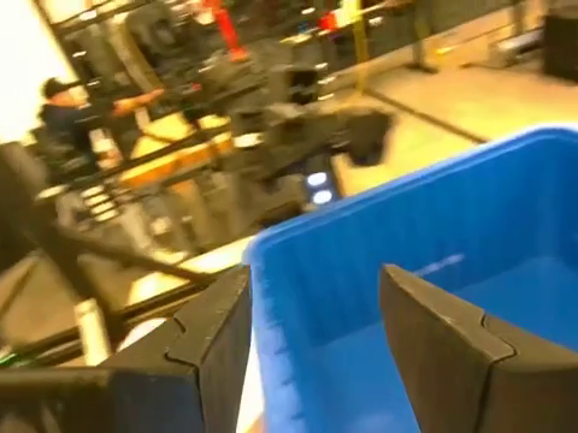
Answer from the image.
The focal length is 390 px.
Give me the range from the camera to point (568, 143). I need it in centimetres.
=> 46.6
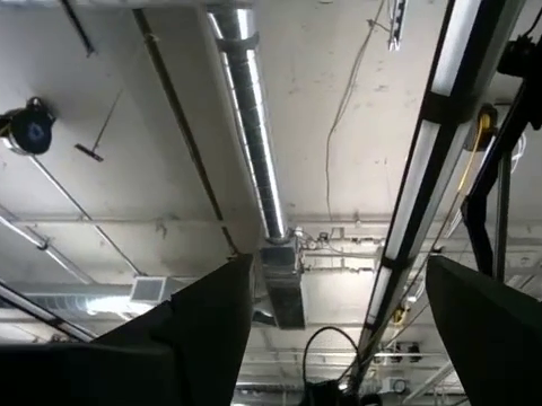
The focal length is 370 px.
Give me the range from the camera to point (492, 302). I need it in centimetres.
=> 7.0
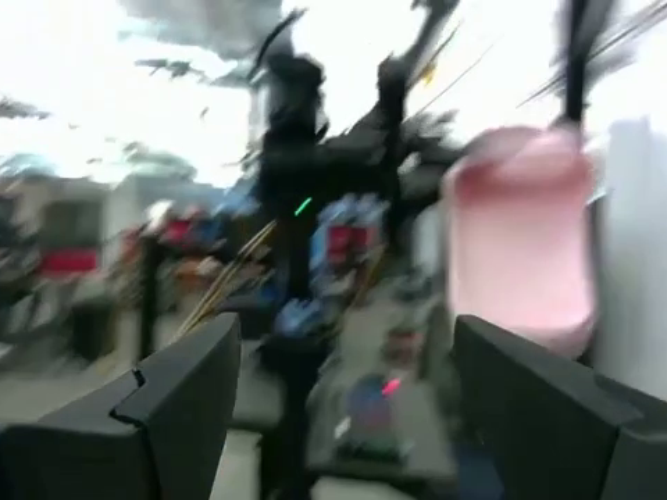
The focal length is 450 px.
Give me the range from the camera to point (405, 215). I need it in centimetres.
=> 40.7
